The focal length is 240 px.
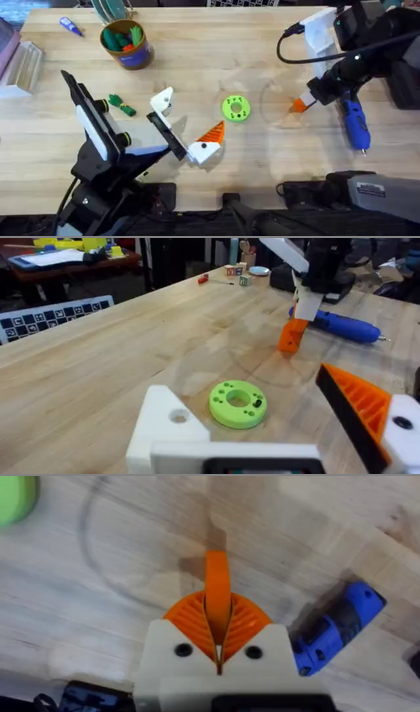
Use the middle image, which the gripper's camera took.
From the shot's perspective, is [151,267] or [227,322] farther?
[151,267]

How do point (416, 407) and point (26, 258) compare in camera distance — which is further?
point (26, 258)

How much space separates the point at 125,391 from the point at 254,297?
508 millimetres

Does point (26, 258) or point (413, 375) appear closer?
point (413, 375)

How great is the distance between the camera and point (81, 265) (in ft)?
4.117

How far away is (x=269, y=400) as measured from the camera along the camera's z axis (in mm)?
395

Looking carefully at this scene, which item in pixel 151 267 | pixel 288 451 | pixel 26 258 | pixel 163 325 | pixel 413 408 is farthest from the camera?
pixel 151 267

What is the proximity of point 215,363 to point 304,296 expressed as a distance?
0.199 metres

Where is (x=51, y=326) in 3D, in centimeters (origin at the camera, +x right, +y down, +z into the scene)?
(-89.7, -18.5, 136.9)

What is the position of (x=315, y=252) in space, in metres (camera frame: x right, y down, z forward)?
(0.155, -0.155, 0.349)

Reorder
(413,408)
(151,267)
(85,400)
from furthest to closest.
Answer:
(151,267), (85,400), (413,408)

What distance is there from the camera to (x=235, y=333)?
567mm

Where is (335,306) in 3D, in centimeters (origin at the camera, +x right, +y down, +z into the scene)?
(37.9, -15.5, 71.3)

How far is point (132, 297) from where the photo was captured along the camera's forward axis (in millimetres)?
2764

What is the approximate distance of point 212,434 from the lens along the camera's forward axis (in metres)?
0.338

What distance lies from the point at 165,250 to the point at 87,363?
2255 mm

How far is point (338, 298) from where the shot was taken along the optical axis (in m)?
0.714

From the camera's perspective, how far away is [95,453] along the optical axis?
0.309 m

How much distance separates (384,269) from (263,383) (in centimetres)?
130.8

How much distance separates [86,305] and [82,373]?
3.810 feet

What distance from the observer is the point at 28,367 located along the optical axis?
0.445 meters

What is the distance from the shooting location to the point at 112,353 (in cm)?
48.7

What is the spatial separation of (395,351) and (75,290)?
3187mm
